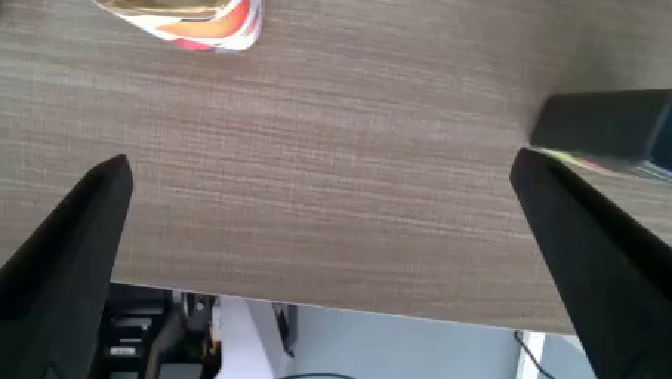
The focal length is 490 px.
the point at (259,58) distance from lens - 11.2 inches
the point at (415,65) depth (from camera) - 11.6 inches
the point at (441,196) z-depth - 12.0 inches
camera range to the point at (388,83) - 11.5 inches
the point at (37,205) camera range - 11.0 inches
measured depth of the point at (197,91) - 11.1 inches
the point at (432,59) camera range - 11.6 inches
